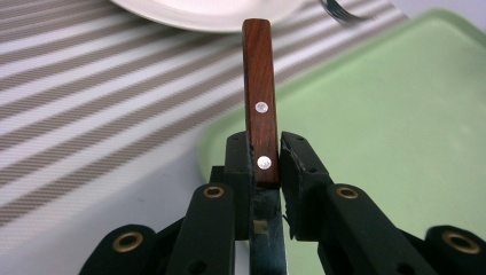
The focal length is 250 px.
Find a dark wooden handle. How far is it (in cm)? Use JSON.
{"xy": [257, 34], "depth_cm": 12.2}
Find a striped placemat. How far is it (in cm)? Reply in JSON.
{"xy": [118, 81], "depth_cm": 19.0}
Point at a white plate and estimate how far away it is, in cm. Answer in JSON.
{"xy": [213, 17], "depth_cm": 20.4}
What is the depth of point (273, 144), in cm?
9.6
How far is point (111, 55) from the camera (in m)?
0.200
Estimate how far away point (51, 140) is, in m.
0.160
